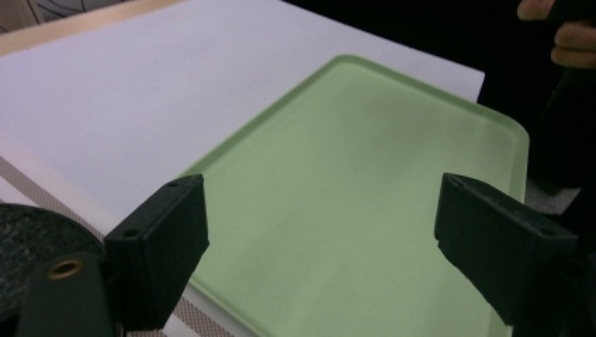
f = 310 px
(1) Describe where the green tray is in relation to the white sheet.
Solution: The green tray is lying partly on top of the white sheet.
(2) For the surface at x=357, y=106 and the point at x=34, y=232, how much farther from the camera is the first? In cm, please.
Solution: 18.9 cm more distance.
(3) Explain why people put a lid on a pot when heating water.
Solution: A lid keeps heat and steam in, so the water boils faster.
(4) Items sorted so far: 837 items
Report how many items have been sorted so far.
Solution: So far, 837 items have been sorted.
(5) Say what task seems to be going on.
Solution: The gripper is held open over an empty tray, but it isn't clear what task is being done.
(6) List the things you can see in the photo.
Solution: There is a green tray, a white sheet on a table, a dark speckled round object, part of a person's hand and two black gripper fingers.
